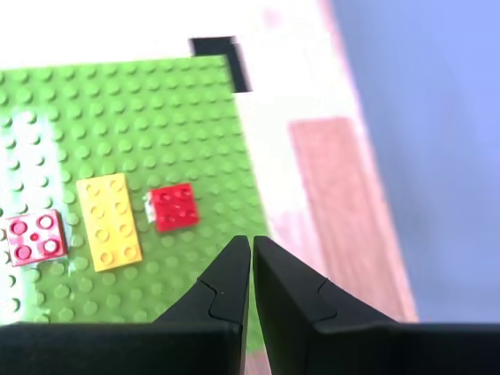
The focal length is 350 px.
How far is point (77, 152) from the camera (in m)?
0.261
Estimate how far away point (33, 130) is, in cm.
25.6
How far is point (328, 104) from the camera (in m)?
0.352
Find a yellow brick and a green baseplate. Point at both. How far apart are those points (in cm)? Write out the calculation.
Yellow brick: at (104, 197), depth ≈ 24.8 cm
Green baseplate: at (21, 133), depth ≈ 25.3 cm
Gap in the image plane ≈ 7.9 cm
Depth gap = 25.3 - 24.8 = 0.5 cm
Total distance = √(gap in the image plane² + depth gap²) = √(7.9² + 0.5²) = 7.9 cm
